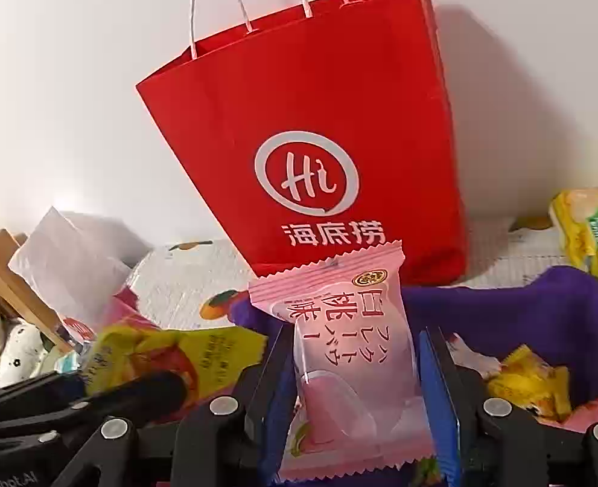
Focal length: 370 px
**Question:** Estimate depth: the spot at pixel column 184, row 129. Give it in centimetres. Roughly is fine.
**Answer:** 29

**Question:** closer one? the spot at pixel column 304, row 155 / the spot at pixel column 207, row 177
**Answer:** spot at pixel column 304, row 155

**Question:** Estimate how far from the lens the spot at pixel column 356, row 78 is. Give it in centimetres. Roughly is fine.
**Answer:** 22

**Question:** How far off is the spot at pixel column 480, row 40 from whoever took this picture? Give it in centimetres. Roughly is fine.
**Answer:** 28

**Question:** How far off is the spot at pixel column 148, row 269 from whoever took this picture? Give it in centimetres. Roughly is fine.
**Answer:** 57

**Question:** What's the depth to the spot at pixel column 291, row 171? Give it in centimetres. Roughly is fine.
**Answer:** 29

